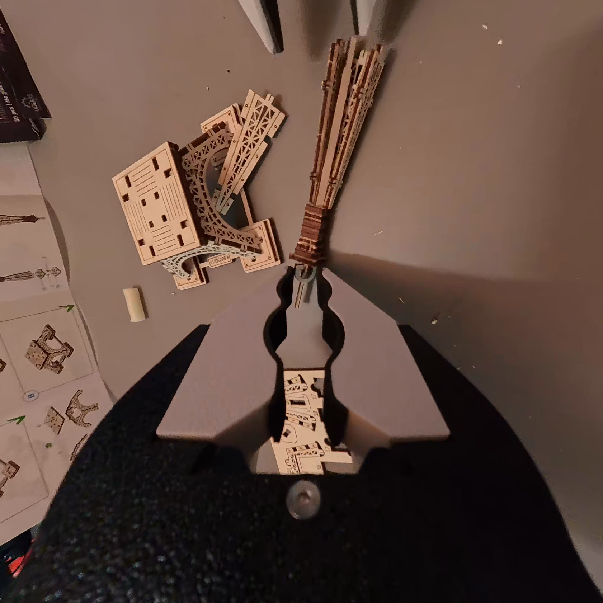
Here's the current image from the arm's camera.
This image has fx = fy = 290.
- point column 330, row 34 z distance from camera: 123 mm
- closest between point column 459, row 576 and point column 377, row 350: Point column 459, row 576
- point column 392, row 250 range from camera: 135 mm
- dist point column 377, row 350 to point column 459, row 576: 51 mm
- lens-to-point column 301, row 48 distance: 130 mm
